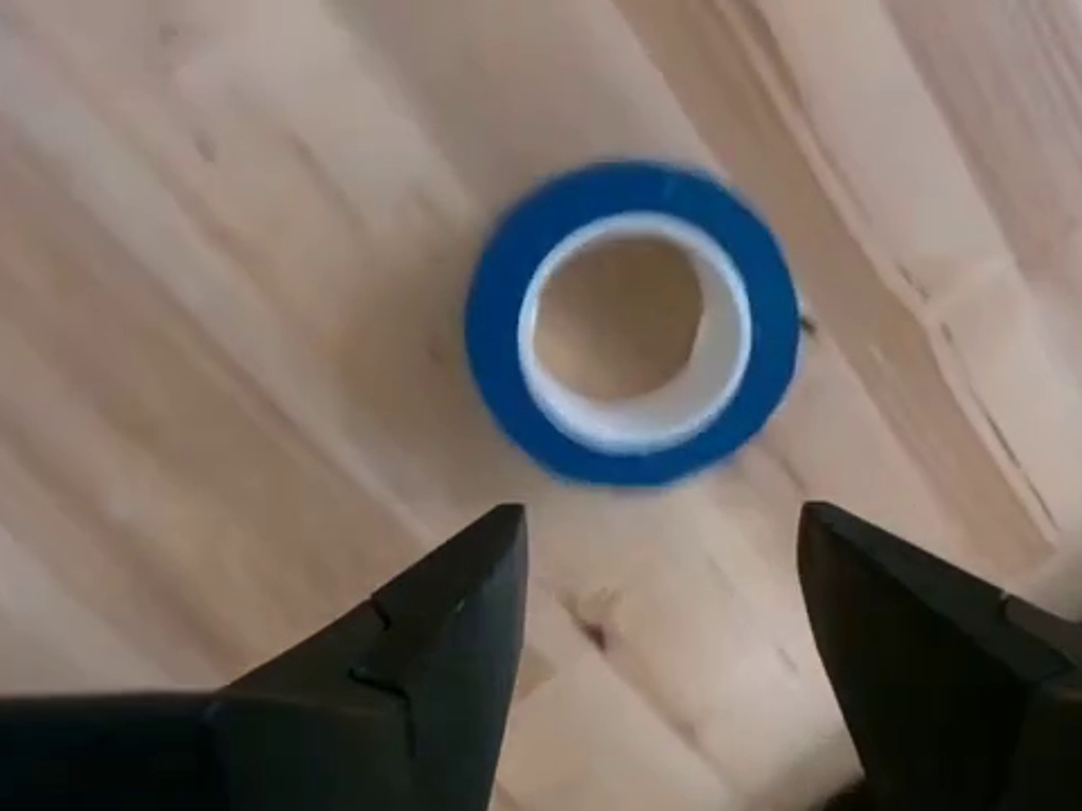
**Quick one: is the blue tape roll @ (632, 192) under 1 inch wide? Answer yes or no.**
No

